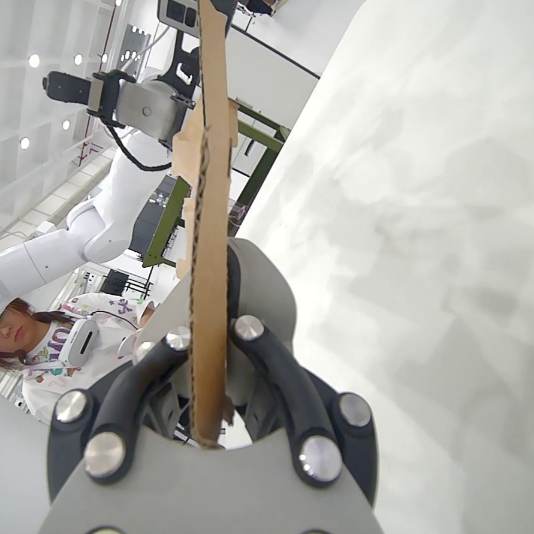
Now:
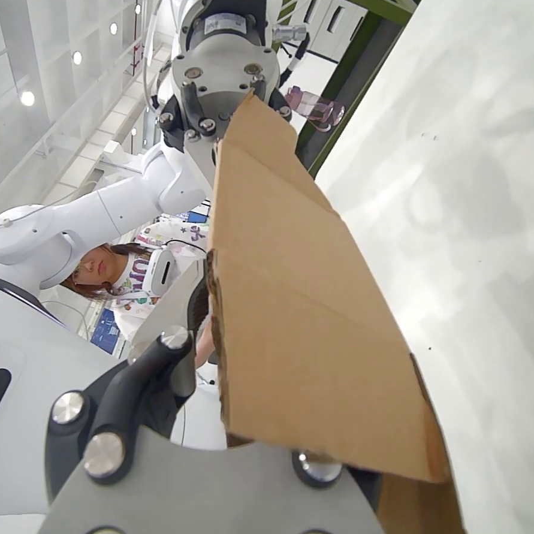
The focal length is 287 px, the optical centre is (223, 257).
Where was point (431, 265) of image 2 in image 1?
hidden
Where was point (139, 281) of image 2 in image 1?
[57, 350]
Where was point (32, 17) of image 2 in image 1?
out of view
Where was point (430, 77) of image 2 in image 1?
[290, 185]
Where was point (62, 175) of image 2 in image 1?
out of view
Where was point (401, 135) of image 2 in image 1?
[275, 220]
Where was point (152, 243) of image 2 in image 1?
[77, 312]
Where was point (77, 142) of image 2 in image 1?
[7, 219]
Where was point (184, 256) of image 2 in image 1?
[109, 327]
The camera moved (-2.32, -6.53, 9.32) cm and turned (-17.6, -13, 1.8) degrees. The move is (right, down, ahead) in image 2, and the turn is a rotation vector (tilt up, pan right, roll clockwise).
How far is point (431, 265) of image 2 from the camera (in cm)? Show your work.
Match in image 1: hidden, so can't triangulate
Estimated depth: about 25.8 cm
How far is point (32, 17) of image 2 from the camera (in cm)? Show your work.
Match in image 1: out of view, so can't triangulate
Estimated depth: about 390.5 cm
